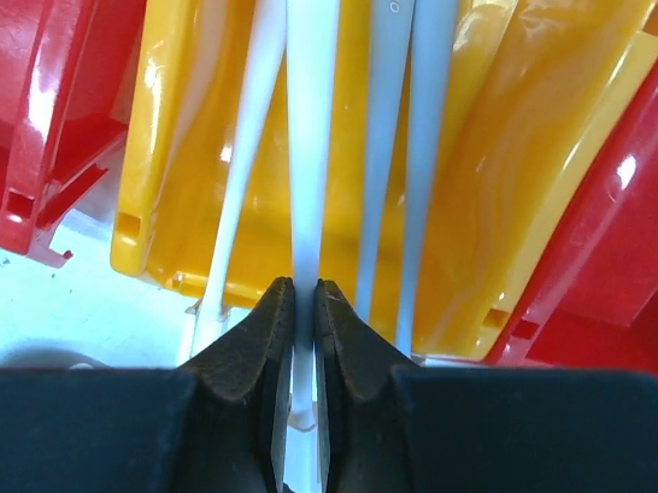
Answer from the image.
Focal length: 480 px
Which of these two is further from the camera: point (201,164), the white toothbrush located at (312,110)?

Point (201,164).

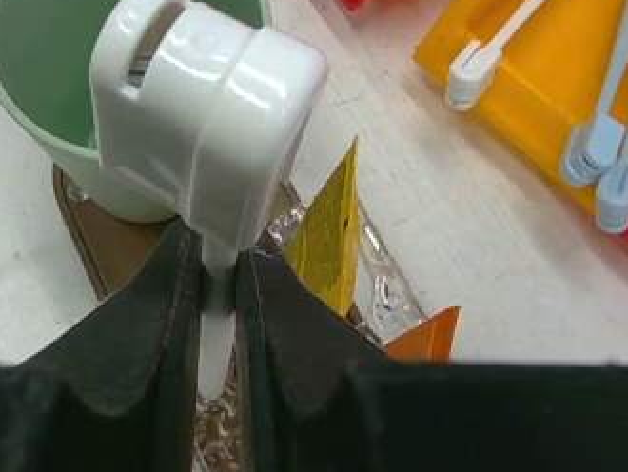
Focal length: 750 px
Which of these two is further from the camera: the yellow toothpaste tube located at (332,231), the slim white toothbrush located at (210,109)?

The yellow toothpaste tube.

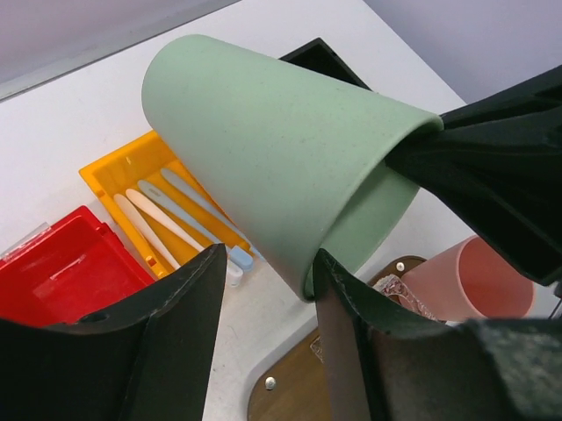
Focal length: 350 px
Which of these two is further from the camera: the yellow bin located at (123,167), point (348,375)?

The yellow bin located at (123,167).

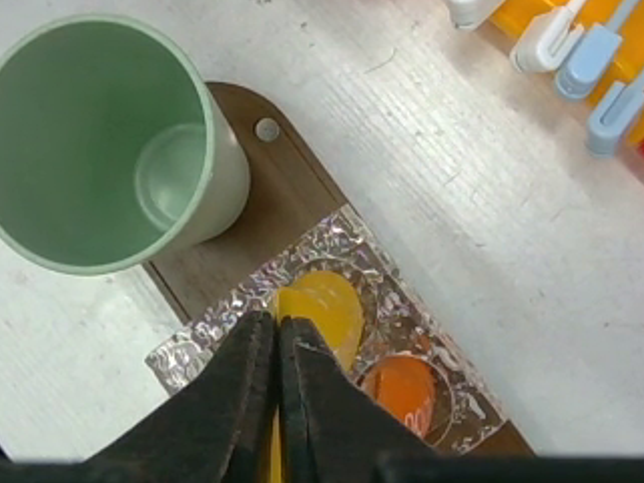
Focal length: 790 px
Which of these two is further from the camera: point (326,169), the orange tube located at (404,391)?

Point (326,169).

